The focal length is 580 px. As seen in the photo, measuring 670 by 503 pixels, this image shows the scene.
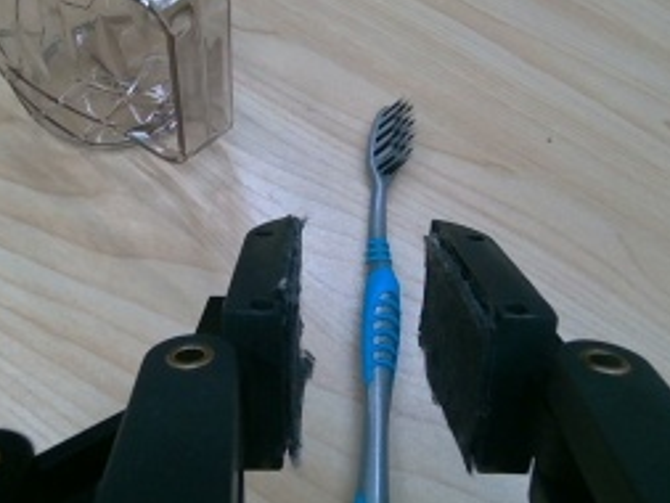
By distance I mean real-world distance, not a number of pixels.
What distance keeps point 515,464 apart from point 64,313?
6.04 inches

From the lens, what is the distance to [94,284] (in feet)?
0.622

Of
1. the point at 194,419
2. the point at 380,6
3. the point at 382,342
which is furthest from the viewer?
the point at 380,6

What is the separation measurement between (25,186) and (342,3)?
0.503ft

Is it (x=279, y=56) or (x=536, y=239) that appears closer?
(x=536, y=239)

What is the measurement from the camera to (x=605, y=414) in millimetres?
64

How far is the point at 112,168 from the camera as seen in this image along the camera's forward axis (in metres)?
0.209

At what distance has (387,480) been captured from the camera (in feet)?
0.559

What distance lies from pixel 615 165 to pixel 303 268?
13.1cm

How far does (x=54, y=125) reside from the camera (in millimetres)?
204

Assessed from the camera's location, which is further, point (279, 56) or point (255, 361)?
point (279, 56)

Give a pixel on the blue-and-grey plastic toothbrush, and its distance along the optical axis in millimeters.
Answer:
(374,329), 179 millimeters

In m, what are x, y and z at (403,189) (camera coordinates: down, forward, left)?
(-0.023, 0.216, -0.025)

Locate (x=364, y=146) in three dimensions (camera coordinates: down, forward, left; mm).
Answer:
(-40, 223, -11)

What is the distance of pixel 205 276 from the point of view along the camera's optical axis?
7.64 inches

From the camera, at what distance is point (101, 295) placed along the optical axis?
0.617 feet

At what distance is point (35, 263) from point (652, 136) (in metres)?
0.240

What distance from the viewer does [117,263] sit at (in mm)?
193
